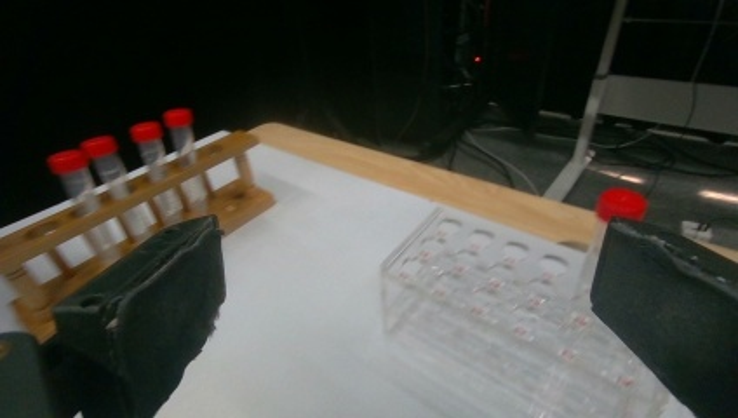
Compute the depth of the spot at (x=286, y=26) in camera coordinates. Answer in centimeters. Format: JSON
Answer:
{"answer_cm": 148.7}
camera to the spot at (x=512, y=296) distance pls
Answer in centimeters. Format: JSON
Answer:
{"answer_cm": 22.1}
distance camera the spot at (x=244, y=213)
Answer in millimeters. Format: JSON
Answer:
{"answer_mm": 411}
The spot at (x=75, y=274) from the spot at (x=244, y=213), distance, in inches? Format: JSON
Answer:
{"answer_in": 6.3}
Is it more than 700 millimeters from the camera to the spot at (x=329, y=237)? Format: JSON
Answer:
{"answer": false}
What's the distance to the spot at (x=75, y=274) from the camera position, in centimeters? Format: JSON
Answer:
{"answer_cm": 34.4}
